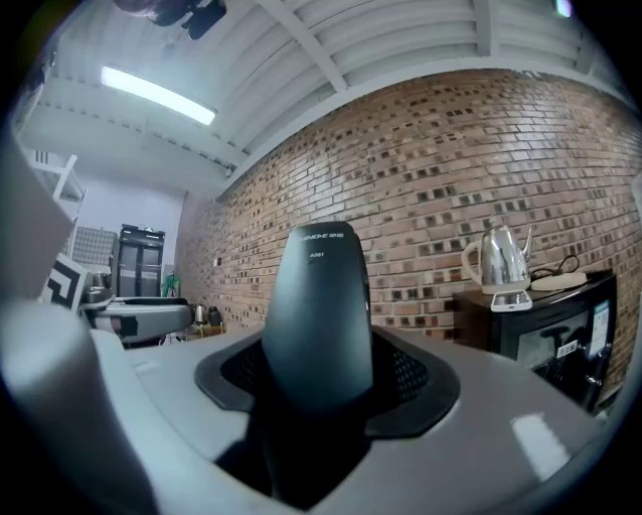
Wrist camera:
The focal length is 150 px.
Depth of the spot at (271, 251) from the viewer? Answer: 1081 mm
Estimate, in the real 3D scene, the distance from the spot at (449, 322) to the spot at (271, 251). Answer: 1106 mm
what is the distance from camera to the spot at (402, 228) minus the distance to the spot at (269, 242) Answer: -489 mm
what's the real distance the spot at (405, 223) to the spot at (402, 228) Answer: 27 mm
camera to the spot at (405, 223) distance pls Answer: 613 mm
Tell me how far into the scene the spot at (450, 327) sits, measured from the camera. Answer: 464 mm
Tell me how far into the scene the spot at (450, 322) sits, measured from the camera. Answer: 467 mm
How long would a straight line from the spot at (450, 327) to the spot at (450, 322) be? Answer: 21 mm
